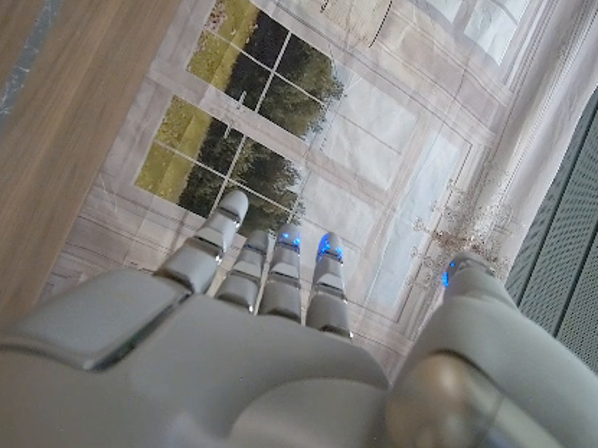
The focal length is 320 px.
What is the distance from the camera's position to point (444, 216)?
0.678m

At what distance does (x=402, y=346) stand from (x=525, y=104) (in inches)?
22.27

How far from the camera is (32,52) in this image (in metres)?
0.287

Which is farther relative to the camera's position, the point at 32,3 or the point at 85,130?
the point at 85,130

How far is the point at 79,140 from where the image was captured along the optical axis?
42.7 cm

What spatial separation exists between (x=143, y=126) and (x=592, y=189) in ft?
5.525

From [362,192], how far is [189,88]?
1.140 feet

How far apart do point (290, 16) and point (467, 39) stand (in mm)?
366

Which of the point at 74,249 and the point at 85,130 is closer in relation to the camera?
the point at 85,130

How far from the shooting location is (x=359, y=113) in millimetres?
616

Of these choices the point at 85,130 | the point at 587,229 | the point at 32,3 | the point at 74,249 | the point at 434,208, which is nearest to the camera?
the point at 32,3

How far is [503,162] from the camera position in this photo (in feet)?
2.250

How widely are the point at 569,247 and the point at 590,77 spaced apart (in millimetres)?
840

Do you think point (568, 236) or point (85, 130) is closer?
point (85, 130)

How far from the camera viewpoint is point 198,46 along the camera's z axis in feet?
1.815

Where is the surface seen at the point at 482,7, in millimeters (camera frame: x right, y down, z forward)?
(376, -407, 652)

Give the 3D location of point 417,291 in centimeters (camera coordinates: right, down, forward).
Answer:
(25.6, 13.5, 66.9)

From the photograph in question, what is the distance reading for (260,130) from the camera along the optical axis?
58.1 cm

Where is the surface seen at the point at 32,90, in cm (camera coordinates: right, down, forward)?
(-23.5, -10.9, 30.5)

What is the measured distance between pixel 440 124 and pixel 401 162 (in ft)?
0.375

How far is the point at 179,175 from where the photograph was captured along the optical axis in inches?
21.85

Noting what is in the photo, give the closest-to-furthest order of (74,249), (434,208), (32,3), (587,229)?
(32,3) → (74,249) → (434,208) → (587,229)

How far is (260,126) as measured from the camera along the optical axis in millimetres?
580
